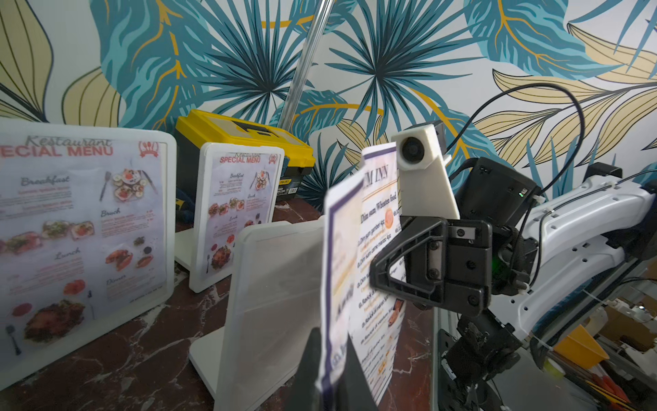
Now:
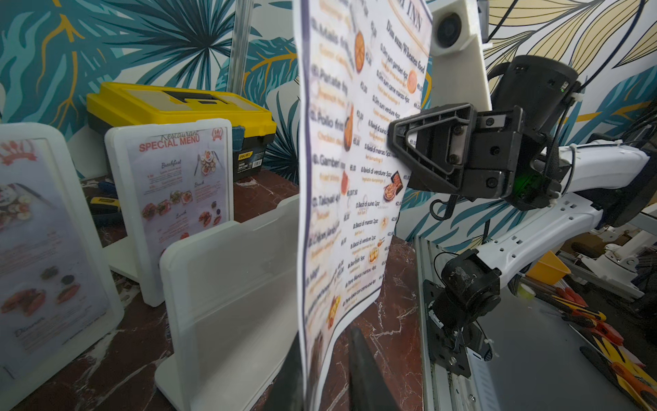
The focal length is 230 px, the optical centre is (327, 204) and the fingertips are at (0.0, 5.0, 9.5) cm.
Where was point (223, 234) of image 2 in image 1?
[281, 228]
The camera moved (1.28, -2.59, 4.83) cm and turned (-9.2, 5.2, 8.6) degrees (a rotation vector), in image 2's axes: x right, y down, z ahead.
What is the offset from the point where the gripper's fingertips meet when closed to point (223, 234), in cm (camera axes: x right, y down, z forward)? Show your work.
Same point in image 1: (281, 228)
Lens distortion: small
With the camera's turn undone = (281, 228) rotated by (9.2, -5.2, -8.6) degrees = (261, 200)
Disparity in x = 261 − 223 = 38 px
Pixels from centre = 261 − 327 = -66 px
Depth = (focal length × move right − pixels from centre × move ahead) ÷ disparity = (230 × 1.28 − (-66) × 4.83) ÷ 38 = (294.4 − (-318.78)) ÷ 38 = 613.18 ÷ 38 = 16.1 cm
Right of the camera ≈ -7.3 cm
Down from the camera ≈ 1.9 cm
From the fingertips = (right, down, depth) − fingertips = (-7.3, 1.9, 16.1) − (0.0, 5.0, 9.5) = (-7.3, -3.1, 6.6) cm
Between the fingers? no
